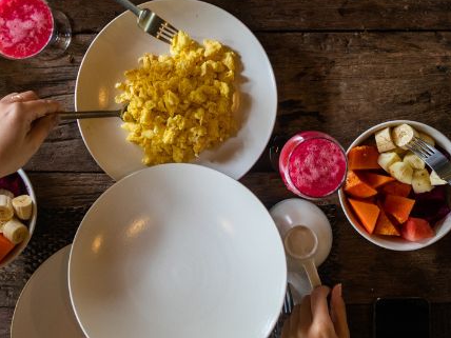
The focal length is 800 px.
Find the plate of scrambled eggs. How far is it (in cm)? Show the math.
Pixel: (177, 92)
Edge pixels: (74, 96), (274, 88)
Apparent span = √((274 − 74)² + (96 − 88)²) = 200 px
Actual span ≈ 26.4 cm
Distance from the camera = focal length × actual span ÷ apparent span = 800 × 26.4 ÷ 200 = 105.6 cm
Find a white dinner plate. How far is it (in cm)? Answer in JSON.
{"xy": [176, 273], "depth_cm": 103.9}
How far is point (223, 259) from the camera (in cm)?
103.6
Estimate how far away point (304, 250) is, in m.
1.05
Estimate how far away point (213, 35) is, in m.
1.07
